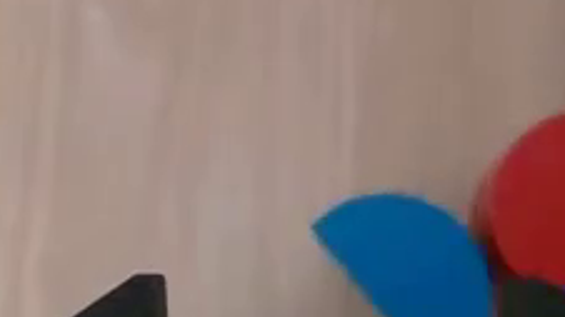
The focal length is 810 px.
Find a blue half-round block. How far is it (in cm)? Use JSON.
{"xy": [401, 245], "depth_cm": 15.2}
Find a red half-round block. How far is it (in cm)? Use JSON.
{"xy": [543, 188], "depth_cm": 15.0}
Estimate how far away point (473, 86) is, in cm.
18.5
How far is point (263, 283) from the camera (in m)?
0.183
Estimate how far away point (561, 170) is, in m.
0.151
